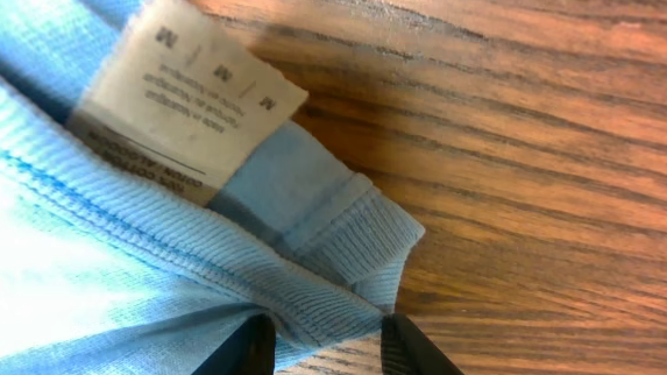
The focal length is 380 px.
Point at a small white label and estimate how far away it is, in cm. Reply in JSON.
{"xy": [186, 101], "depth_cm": 8.3}
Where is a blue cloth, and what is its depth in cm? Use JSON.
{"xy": [114, 275], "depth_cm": 9.5}
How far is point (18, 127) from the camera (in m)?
0.078
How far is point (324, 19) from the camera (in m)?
0.086
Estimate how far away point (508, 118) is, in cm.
9.1
